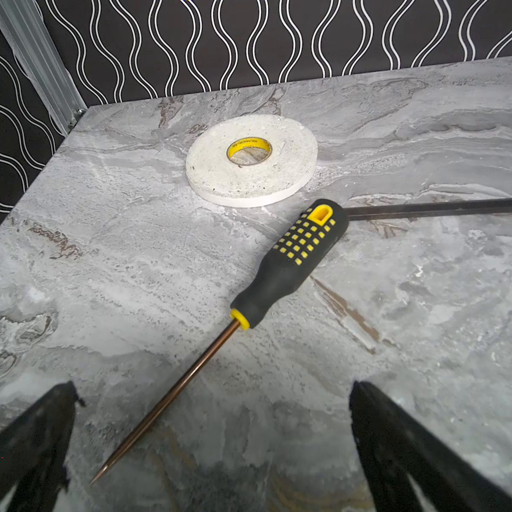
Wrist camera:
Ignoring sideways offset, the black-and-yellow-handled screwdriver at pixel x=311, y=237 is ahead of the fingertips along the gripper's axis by 8.9 cm.
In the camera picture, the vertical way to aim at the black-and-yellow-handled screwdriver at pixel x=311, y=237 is up.
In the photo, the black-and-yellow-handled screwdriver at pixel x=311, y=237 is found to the right of the gripper.
